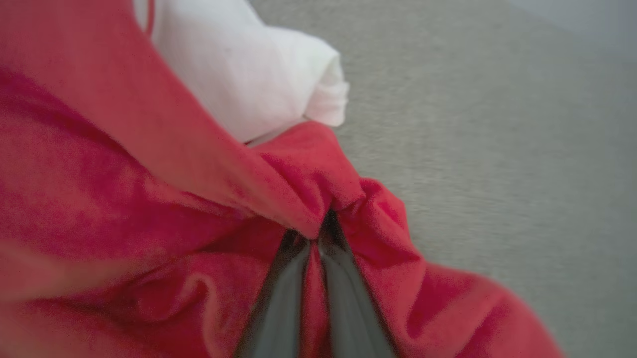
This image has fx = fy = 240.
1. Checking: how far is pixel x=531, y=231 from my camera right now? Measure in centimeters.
Approximately 16.3 cm.
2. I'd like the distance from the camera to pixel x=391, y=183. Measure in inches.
That's 6.1 in.
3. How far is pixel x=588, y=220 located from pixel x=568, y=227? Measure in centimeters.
They're about 2.5 cm apart.
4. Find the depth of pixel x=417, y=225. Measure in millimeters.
Approximately 150 mm.
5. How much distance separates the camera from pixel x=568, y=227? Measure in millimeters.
Pixel x=568, y=227 sits about 170 mm away.
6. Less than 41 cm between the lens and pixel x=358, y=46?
yes
